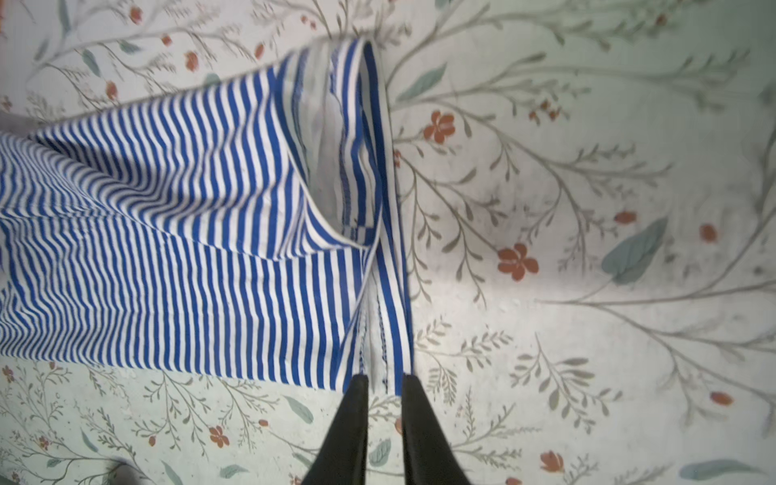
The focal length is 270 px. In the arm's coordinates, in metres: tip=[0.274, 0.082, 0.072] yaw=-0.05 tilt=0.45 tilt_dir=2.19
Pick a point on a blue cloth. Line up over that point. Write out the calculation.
Blue cloth: pixel (200, 228)
Where the gripper would land: (415, 314)
Offset right in the picture ≈ -0.137 m
Offset up in the picture ≈ 0.045 m
Picture right, in the arm's axes = (cos(yaw), sin(yaw)) = (cos(-0.05), sin(-0.05)) = (0.999, -0.050)
Picture up, in the arm's axes = (-sin(yaw), cos(yaw)) = (0.050, 0.999)
Move = offset right · picture right + offset up · picture up = -0.137 · (0.999, -0.050) + 0.045 · (0.050, 0.999) = (-0.135, 0.052) m
Target = tip + move = (0.274, 0.082) + (-0.135, 0.052) = (0.139, 0.134) m
Length of the move = √((-0.135)² + 0.052²) = 0.145 m
Lined up before the move (within 0.02 m)? 0.145 ≥ 0.02, so no
